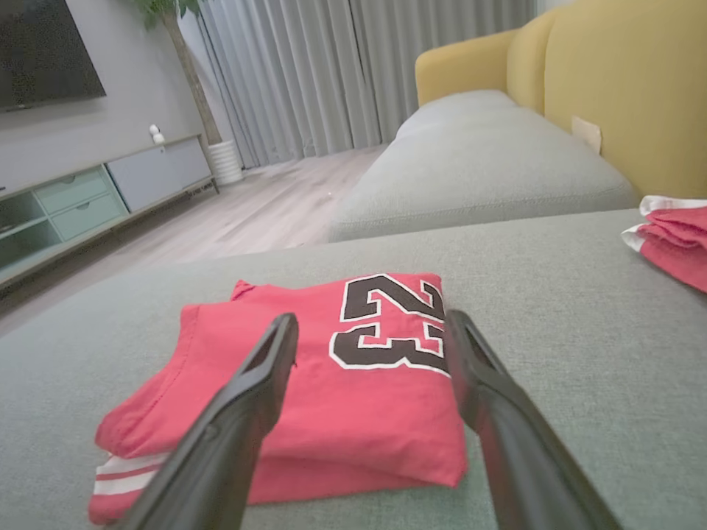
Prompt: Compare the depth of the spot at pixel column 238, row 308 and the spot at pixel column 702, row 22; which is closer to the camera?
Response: the spot at pixel column 238, row 308

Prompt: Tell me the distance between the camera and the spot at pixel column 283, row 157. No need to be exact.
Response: about 14ft

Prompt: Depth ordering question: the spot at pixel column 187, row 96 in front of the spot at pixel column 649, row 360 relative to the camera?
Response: no

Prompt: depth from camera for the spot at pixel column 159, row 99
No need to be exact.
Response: about 10ft

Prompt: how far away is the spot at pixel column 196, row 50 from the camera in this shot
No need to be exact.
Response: about 12ft

